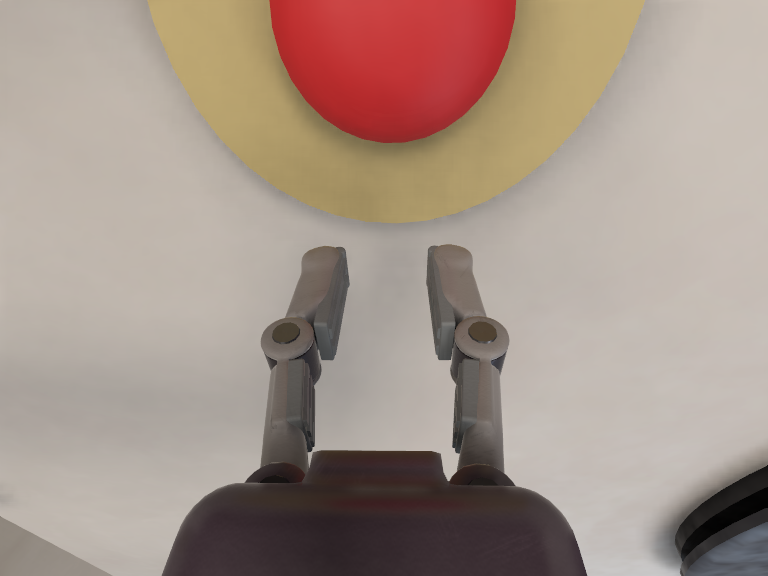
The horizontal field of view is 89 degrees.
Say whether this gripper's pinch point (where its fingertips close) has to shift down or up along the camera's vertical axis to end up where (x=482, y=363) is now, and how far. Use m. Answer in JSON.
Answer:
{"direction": "down", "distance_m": 0.017}

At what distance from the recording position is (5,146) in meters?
0.16

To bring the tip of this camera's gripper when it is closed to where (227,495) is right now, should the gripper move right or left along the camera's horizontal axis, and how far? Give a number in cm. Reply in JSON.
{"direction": "left", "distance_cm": 2.4}

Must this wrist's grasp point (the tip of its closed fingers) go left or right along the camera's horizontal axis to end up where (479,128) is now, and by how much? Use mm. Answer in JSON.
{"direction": "right", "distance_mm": 31}

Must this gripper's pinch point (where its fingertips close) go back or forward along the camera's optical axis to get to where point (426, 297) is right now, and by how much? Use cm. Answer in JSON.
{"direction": "forward", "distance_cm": 8.7}

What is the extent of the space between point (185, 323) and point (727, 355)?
0.32m

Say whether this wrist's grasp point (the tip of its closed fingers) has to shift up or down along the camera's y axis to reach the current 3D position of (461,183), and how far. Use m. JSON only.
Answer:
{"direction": "up", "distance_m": 0.037}

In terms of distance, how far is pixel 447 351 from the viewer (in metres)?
0.10

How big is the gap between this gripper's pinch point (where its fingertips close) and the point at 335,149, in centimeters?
5.3

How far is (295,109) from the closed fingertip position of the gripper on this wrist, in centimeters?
6.5

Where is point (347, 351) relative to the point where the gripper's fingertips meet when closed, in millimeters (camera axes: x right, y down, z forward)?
(-23, 39, 119)

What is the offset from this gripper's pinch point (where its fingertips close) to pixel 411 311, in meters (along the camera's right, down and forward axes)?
(0.014, 0.013, 0.095)

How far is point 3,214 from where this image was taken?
0.18 m

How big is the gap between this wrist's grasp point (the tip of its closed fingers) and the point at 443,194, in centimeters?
4.8

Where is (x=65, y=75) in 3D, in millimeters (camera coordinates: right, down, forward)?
(-114, -76, 140)

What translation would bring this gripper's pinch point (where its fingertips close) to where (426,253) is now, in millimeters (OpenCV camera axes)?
(20, -16, 68)

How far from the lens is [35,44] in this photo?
13.4cm

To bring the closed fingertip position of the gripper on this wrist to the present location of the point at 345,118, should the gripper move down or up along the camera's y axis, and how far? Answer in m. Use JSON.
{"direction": "up", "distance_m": 0.046}

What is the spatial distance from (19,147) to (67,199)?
0.080 ft

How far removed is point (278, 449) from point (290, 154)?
0.10 meters
